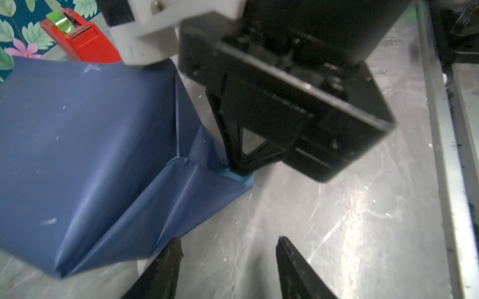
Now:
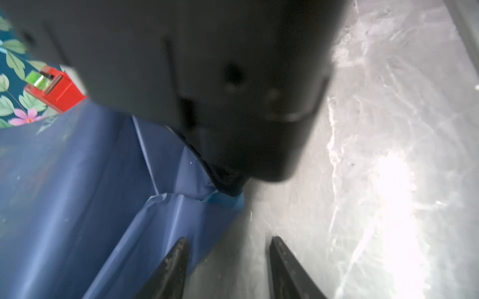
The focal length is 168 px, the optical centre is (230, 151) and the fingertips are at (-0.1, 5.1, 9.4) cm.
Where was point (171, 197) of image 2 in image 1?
[189, 163]
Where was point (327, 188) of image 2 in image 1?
[314, 189]
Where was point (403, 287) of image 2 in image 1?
[352, 264]
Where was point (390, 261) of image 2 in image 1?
[347, 246]
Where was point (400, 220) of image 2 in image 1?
[360, 220]
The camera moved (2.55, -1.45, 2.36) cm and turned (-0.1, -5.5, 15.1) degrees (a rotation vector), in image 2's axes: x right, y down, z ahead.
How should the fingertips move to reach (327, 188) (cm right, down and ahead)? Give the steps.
Match in image 1: (314, 189)
Lens distortion: small
Without the rotation = (314, 189) rotated by (0.1, 5.5, -15.1) degrees = (343, 164)
Shift in y = 164 - 188 = -24 px
Pixels from centre = 164 - 151 = 13 px
Depth = (focal length * move down - pixels from centre * move ahead) / shift = (168 * (-1.45) - 13 * 2.36) / (-24) = (-243.6 - 30.68) / (-24) = -274.28 / (-24) = 11.4 cm
Right of the camera = (x - centre x) * depth / focal length = (327 - 230) * 11.4 / 168 = 6.6 cm
Down from the camera = (y - centre y) * depth / focal length = (188 - 151) * 11.4 / 168 = 2.5 cm
Offset = (right, down, depth) - fingertips = (6.6, 2.5, 11.4) - (-0.1, 5.1, 9.4) = (6.7, -2.6, 2.0) cm
Between the fingers? no
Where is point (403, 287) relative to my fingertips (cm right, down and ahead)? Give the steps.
Match in image 1: (352, 264)
Lens distortion: small
Without the rotation = (352, 264) rotated by (0.1, 5.5, -15.1) degrees = (407, 233)
Shift in y = 233 - 287 = -54 px
Pixels from centre = 233 - 151 = 82 px
Depth = (focal length * move down - pixels from centre * move ahead) / shift = (168 * (-1.45) - 82 * 2.36) / (-54) = (-243.6 - 193.52) / (-54) = -437.12 / (-54) = 8.1 cm
Right of the camera ≈ 8.4 cm
Down from the camera ≈ 6.2 cm
Offset = (right, down, depth) - fingertips = (8.4, 6.2, 8.1) - (-0.1, 5.1, 9.4) = (8.5, 1.1, -1.3) cm
Between the fingers? no
